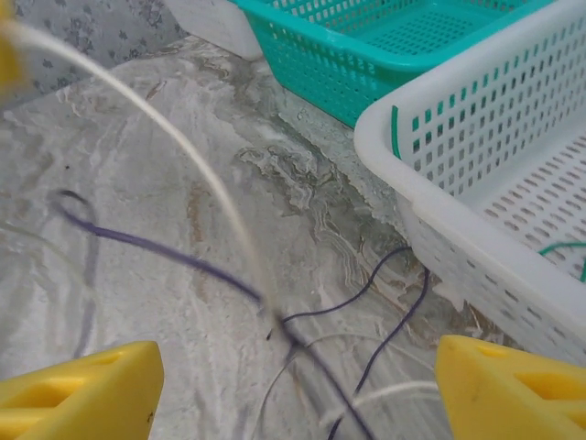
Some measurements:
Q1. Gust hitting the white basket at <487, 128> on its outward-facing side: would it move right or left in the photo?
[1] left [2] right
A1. 1

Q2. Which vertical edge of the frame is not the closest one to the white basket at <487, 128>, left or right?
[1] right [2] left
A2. 2

